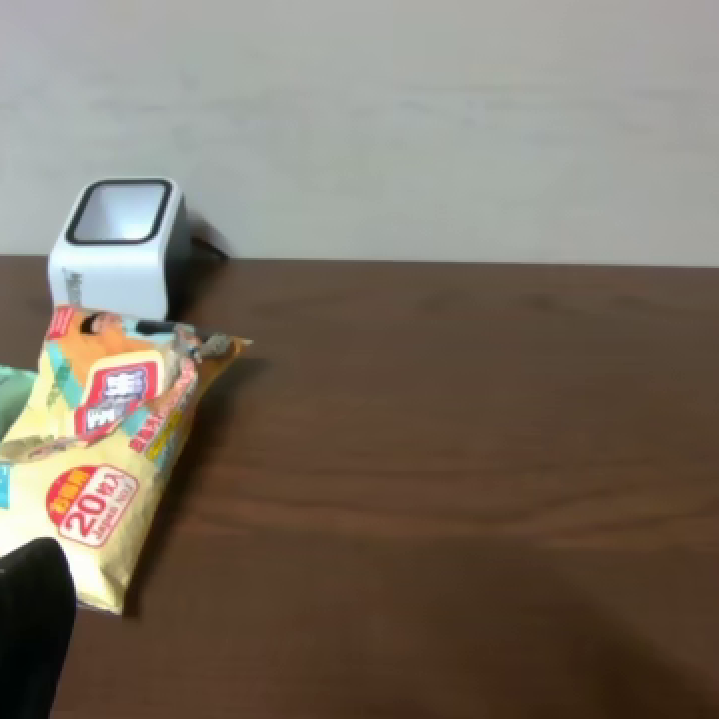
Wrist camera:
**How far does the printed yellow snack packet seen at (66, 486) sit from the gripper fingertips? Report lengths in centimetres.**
24.2 centimetres.

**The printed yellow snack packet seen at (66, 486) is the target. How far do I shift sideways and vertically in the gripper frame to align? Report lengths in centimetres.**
Left 14.5 centimetres, then down 10.2 centimetres.

